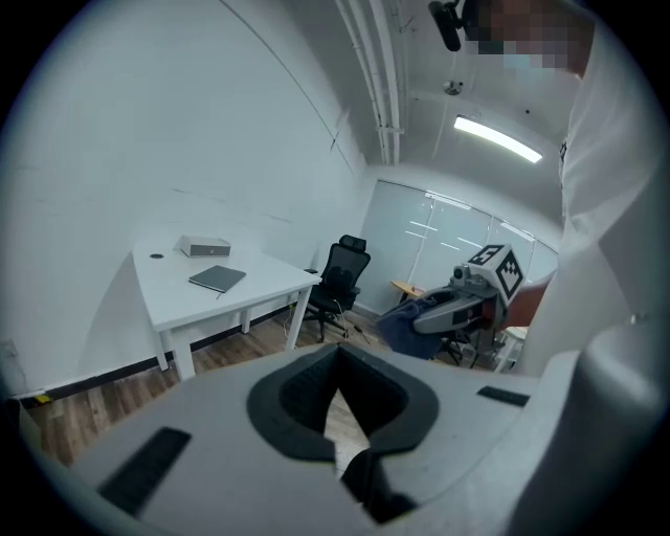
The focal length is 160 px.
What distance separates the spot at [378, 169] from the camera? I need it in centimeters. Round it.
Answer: 241 cm.
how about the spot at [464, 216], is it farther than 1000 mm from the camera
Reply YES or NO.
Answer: YES.
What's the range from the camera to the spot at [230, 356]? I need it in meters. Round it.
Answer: 0.91 m.
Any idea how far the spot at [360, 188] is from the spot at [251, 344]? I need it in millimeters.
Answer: 2664 mm.
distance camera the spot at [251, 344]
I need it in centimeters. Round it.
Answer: 110 cm.
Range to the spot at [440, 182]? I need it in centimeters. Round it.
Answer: 208 cm.
